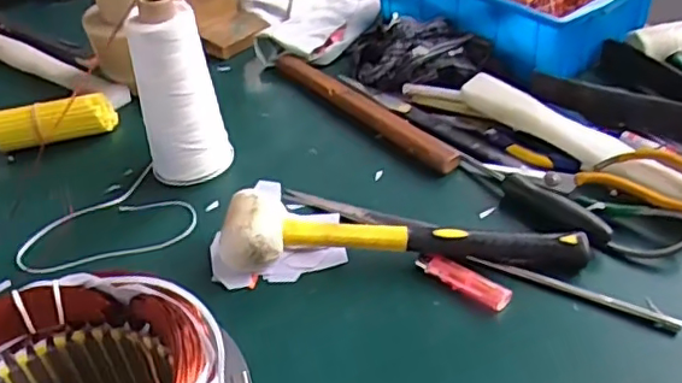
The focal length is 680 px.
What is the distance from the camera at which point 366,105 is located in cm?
71.2

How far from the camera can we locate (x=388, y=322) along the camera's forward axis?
51.2 centimetres

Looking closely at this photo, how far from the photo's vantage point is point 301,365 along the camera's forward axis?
494mm

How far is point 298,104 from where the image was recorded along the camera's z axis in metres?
0.745

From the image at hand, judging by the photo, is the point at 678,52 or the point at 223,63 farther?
the point at 223,63

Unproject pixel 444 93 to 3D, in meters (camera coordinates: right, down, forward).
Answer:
(0.108, -0.103, 0.713)

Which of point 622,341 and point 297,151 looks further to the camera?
point 297,151

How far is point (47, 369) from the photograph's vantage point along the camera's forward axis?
1.076 feet

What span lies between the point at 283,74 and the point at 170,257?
30.4cm

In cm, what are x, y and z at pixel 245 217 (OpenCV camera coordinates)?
(-7.5, 2.0, 53.1)

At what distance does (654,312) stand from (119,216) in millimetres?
451

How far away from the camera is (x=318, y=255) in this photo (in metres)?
0.563

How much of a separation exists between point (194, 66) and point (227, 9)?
319 millimetres

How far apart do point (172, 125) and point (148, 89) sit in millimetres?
39

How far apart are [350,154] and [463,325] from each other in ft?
0.759

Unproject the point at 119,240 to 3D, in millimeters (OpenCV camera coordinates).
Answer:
(-193, 43, 596)

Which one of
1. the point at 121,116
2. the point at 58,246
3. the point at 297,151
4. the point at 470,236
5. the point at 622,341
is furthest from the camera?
the point at 121,116

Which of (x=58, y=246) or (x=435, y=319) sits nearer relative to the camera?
(x=435, y=319)

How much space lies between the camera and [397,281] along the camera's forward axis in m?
0.539

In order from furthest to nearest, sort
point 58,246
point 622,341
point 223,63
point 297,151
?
point 223,63 > point 297,151 > point 58,246 > point 622,341

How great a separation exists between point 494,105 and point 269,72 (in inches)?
11.21

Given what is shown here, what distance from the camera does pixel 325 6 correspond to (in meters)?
0.907

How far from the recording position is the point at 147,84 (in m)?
0.597
